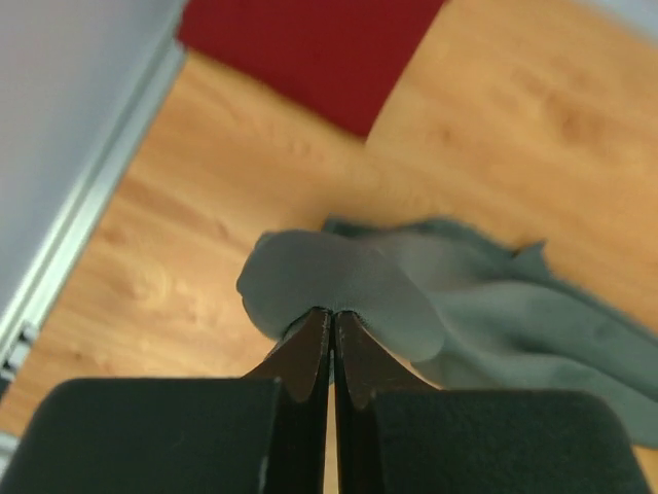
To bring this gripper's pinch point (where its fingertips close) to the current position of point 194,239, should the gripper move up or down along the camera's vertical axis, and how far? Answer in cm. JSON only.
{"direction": "up", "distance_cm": 3.1}

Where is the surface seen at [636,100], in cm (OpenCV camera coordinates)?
(37.9, -18.9, 50.0)

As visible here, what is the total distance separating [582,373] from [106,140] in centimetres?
55.2

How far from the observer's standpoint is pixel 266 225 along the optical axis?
0.422m

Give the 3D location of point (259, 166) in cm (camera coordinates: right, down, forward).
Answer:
(-8.1, -8.9, 42.5)

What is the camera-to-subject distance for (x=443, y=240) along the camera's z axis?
1.399 ft

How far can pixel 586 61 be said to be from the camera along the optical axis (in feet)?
1.618

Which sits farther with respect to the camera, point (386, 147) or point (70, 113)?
point (386, 147)

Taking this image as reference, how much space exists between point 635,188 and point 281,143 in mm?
436

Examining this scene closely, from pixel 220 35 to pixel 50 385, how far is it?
1.255 feet

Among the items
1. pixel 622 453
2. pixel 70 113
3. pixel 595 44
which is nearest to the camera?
pixel 622 453

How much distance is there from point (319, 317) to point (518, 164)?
1.422ft

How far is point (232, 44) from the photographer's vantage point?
0.406 meters

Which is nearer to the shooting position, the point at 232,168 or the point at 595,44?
the point at 232,168

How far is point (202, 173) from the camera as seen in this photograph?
415 millimetres

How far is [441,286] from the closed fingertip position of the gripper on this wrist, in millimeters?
269

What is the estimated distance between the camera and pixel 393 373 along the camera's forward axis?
0.262 feet

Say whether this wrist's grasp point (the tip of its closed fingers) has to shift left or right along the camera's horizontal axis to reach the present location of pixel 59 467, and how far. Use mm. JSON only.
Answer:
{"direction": "left", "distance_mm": 19}

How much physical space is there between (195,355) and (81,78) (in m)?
0.280

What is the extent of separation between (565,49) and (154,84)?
1.595ft

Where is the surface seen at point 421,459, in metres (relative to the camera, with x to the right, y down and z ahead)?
(0.006, 0.015, 0.029)

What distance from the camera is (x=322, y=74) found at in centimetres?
41.2

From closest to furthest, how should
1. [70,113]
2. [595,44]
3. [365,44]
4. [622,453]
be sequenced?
[622,453] → [70,113] → [365,44] → [595,44]

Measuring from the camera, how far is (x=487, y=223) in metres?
0.459

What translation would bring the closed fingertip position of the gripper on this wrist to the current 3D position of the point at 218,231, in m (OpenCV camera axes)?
(-0.120, -0.040, 0.265)

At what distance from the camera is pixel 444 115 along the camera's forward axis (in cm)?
46.0

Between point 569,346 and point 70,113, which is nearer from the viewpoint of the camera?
point 70,113
